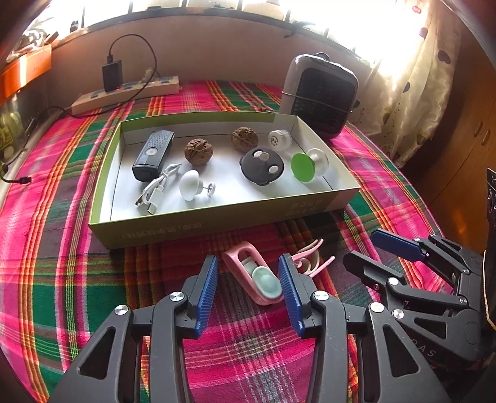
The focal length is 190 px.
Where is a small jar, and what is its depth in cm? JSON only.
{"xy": [279, 139], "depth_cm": 21.9}
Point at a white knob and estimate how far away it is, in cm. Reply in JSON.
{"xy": [191, 184], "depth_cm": 14.8}
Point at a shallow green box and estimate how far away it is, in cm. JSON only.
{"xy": [217, 219], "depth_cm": 13.3}
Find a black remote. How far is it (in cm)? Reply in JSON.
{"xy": [152, 155], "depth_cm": 15.9}
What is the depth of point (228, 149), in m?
0.219
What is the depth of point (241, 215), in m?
0.139
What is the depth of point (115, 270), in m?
0.113
